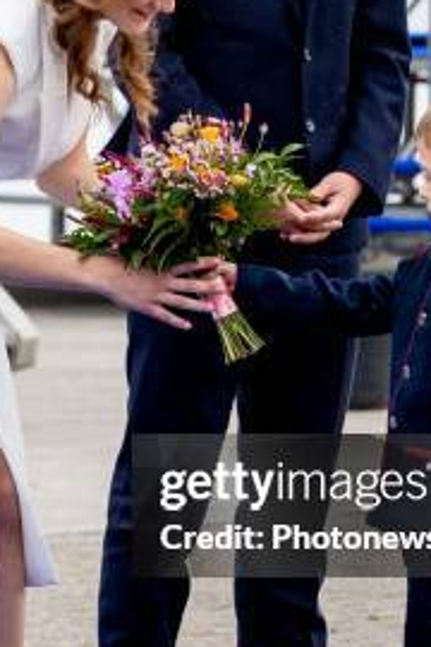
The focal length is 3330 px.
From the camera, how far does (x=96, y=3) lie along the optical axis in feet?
15.6

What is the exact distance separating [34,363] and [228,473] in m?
4.85

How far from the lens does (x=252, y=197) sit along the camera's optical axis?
4650 mm

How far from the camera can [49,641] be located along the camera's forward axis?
22.0 ft

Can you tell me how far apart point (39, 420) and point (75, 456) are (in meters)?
0.77

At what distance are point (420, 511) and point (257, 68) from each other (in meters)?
0.91

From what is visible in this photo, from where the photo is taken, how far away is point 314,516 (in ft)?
18.1

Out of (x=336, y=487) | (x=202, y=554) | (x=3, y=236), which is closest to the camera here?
(x=3, y=236)

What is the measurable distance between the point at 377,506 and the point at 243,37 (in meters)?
0.86

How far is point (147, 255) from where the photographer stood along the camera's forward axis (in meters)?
4.65

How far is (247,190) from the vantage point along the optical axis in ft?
15.2

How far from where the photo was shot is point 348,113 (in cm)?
536

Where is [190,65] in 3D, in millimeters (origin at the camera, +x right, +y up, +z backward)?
(-40, 407, -5267)

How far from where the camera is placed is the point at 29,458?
9.02 meters

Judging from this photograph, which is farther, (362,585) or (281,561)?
(362,585)

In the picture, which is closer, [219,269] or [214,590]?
[219,269]

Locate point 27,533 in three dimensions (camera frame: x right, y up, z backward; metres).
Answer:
(-0.28, -0.31, -4.94)

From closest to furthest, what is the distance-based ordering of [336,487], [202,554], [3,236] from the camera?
[3,236] < [336,487] < [202,554]

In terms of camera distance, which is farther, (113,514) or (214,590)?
(214,590)

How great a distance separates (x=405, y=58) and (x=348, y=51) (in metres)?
0.14

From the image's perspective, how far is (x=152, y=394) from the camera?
5.24m

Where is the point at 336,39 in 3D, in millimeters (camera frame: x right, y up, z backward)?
(192, 452, -5300)

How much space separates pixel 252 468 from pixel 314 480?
15 centimetres
